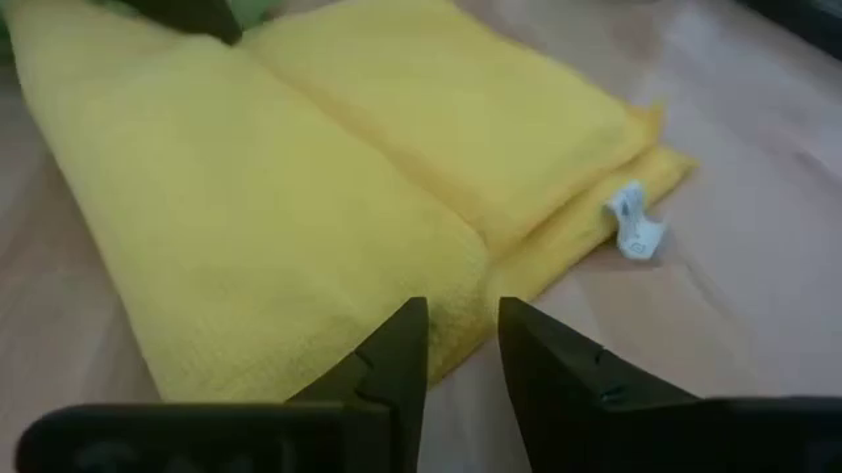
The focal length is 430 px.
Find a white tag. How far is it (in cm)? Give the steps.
Location: (636, 225)
Edge pixels: (616, 191), (652, 254)
Apparent size = √((652 − 616)² + (254 − 191)²) = 73 px
Real size ≈ 2.4 cm
Depth = focal length × real size ÷ apparent size = 430 × 2.4 ÷ 73 = 14.1 cm
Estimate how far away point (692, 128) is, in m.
0.196
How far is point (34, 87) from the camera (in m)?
0.152
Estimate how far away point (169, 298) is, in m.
0.108
